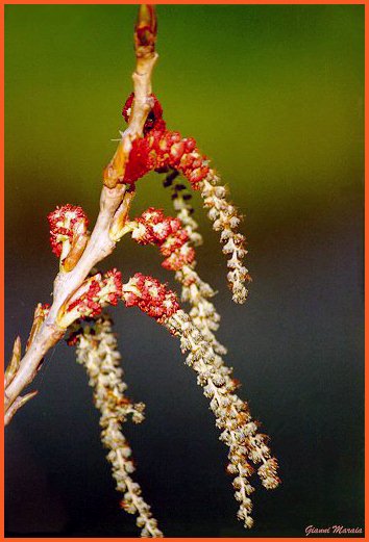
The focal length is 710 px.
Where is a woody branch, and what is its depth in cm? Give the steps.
Location: (101, 227)
Edges: (7, 420), (154, 15)
Apparent size = sqrt((154 - 7)^2 + (420 - 15)^2) = 431 px
Actual size ≈ 9.3 cm
Distance from the camera = focal length * actual size / apparent size = 710 * 9.3 / 431 = 15.3 cm
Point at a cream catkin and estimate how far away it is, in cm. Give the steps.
Location: (115, 415)
Edges: (96, 319), (144, 536)
Apparent size = sqrt((144 - 96)^2 + (536 - 319)^2) = 222 px
Actual size ≈ 5.0 cm
Distance from the camera = focal length * actual size / apparent size = 710 * 5.0 / 222 = 16.0 cm
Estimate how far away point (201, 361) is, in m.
0.150
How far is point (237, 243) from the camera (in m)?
0.151
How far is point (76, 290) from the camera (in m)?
0.155
